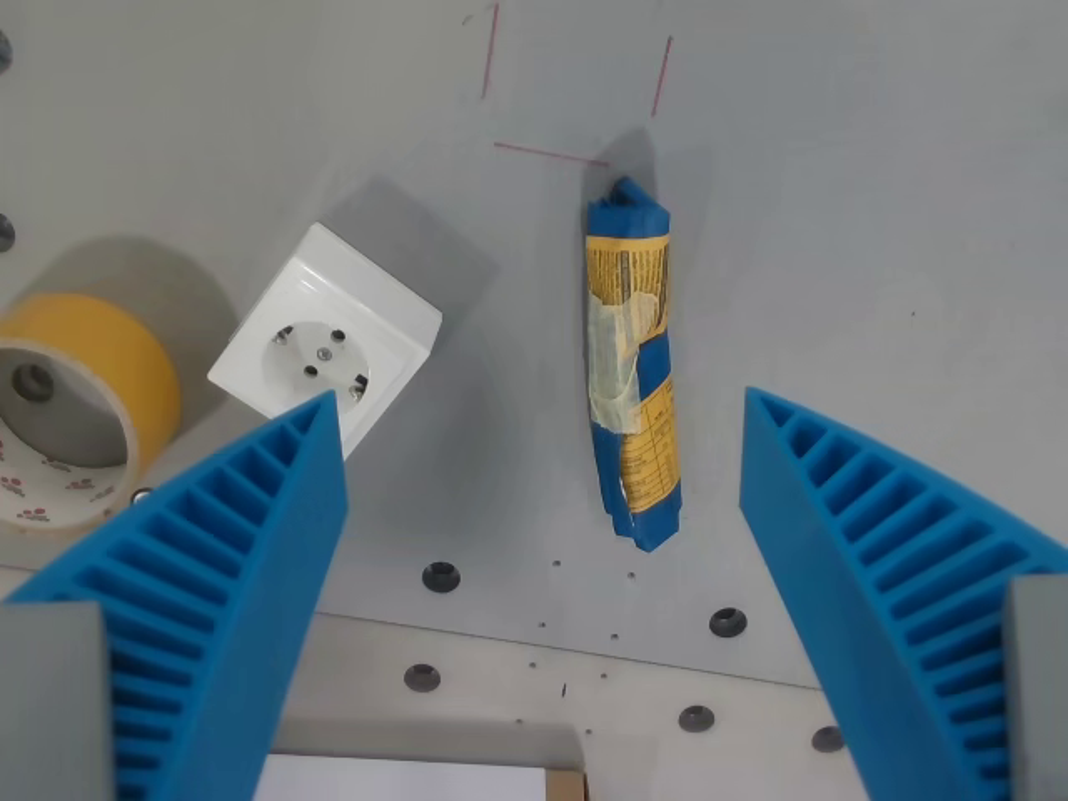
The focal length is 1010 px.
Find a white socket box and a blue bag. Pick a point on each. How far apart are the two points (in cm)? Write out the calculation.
White socket box: pixel (327, 342), depth ~ 39.0 cm
Blue bag: pixel (631, 364), depth ~ 39.7 cm
Gap in the image plane ~ 11.9 cm
Depth gap = 39.7 - 39.0 = 0.7 cm
Straight-line distance = sqrt(gap in the image plane**2 + depth gap**2) = sqrt(11.9**2 + 0.7**2) = 11.9 cm
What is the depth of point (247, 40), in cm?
37.5
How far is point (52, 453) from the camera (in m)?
0.449
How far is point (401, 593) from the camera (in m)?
0.483
